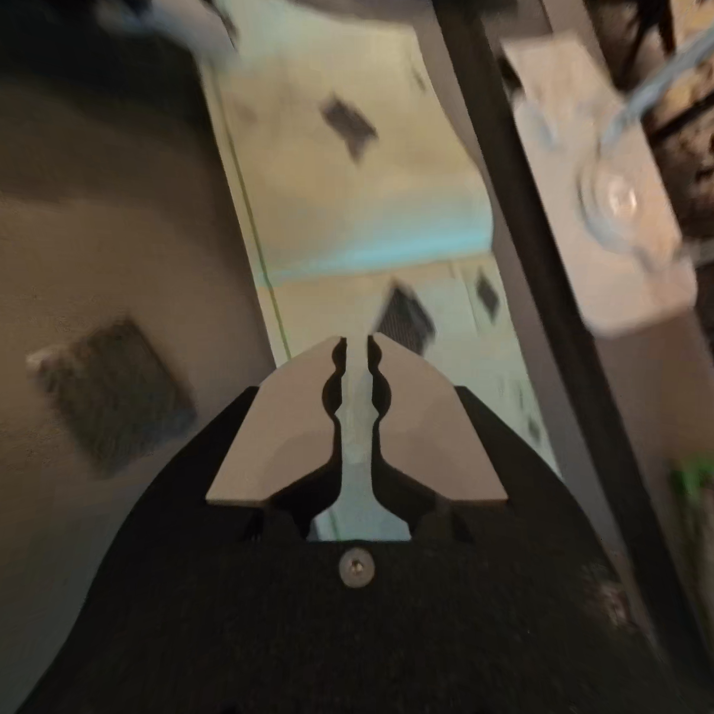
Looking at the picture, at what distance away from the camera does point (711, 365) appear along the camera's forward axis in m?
0.294

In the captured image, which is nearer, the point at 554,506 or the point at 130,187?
the point at 554,506

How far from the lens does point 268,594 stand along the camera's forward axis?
46mm

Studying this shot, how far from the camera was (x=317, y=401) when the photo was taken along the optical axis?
89mm

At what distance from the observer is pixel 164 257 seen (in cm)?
17.2

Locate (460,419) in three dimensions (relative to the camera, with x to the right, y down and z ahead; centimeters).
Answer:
(2.9, 1.7, 8.3)

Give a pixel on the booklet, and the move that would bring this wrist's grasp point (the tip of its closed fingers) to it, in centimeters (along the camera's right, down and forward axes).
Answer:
(347, 200), offset (-0.6, -9.1, 4.8)

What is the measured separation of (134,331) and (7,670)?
156 millimetres

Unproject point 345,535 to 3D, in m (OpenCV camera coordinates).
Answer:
(-0.007, 0.104, 0.174)

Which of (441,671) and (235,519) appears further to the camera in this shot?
(235,519)

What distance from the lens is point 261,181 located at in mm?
185

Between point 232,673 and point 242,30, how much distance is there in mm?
318

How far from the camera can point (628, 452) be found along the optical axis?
0.248 meters

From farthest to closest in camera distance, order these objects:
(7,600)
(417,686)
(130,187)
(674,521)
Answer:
(674,521)
(130,187)
(7,600)
(417,686)

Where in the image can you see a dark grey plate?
[116, 394]

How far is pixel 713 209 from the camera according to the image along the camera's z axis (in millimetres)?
1562

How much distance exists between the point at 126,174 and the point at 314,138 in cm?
11.4

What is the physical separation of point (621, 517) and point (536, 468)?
255 millimetres

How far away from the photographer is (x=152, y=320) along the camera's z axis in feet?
0.542
